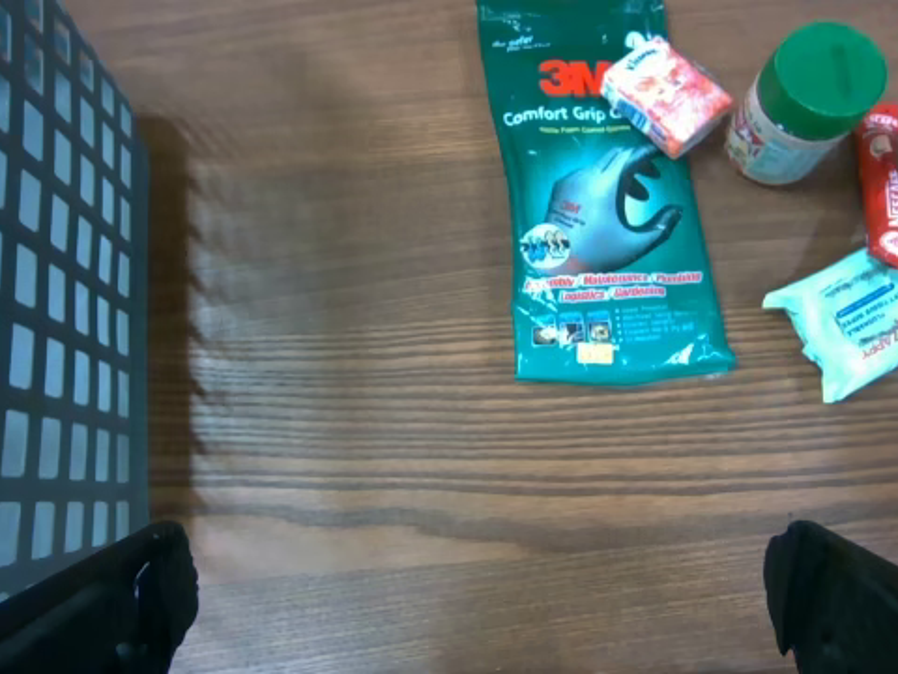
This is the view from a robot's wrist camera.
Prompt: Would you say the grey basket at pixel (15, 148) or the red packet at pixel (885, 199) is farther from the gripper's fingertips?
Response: The red packet

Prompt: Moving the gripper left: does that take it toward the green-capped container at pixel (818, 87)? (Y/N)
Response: N

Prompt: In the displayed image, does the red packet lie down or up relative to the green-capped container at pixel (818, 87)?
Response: Down

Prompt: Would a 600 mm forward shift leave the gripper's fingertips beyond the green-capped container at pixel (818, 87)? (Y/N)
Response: Y

